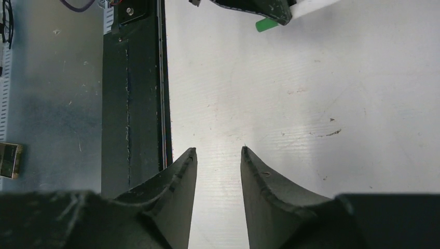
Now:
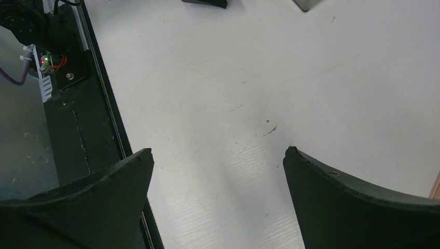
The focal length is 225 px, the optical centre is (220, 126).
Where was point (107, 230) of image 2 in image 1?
on the gripper
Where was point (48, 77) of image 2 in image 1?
[112, 8]
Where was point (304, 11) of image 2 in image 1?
out of view
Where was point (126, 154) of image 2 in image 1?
[164, 109]
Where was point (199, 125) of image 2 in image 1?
[246, 100]
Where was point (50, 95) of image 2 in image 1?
[110, 28]
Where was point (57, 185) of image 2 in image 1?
[100, 119]
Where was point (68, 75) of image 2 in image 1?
[128, 10]
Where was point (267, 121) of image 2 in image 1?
[332, 119]
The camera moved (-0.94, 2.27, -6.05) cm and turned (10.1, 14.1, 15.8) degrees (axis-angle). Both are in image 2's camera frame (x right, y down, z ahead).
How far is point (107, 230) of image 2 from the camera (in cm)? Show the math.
In image 1: it moves with the camera, so can't triangulate
Depth by eye ≈ 8.8 cm
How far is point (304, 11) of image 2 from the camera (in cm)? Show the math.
In image 1: out of view, so can't triangulate
Depth by eye ≈ 38.4 cm
